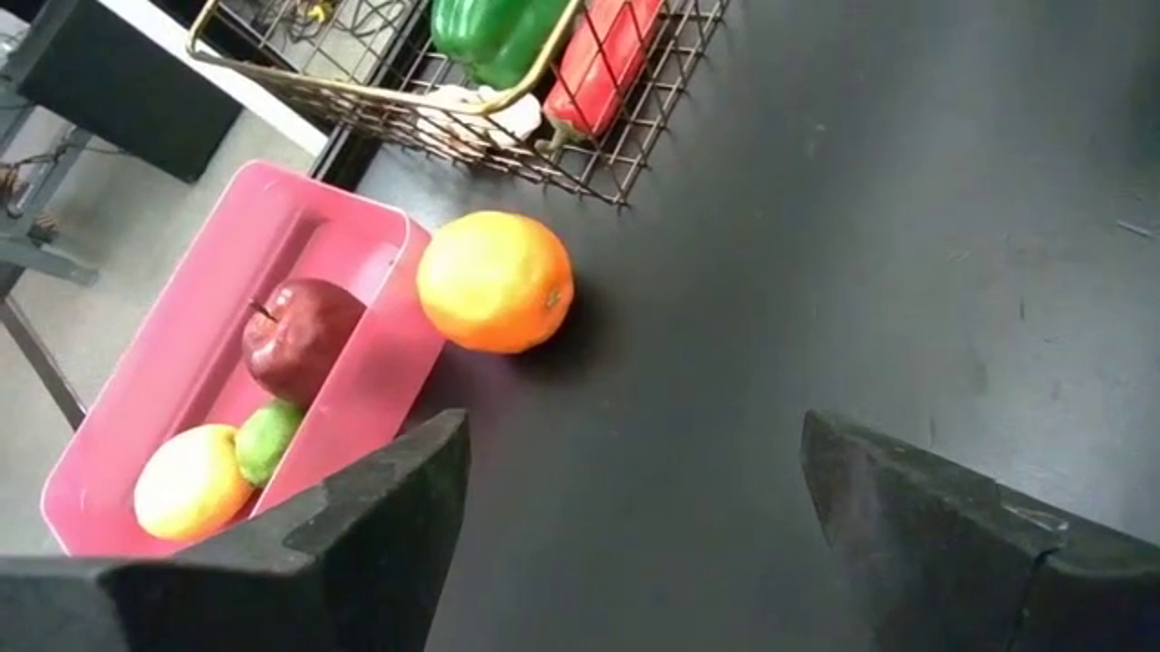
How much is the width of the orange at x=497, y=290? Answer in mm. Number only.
74
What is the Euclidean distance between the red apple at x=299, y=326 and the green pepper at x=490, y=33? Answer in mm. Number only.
197
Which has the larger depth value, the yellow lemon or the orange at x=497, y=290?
yellow lemon
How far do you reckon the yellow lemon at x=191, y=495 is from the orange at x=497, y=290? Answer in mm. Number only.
226
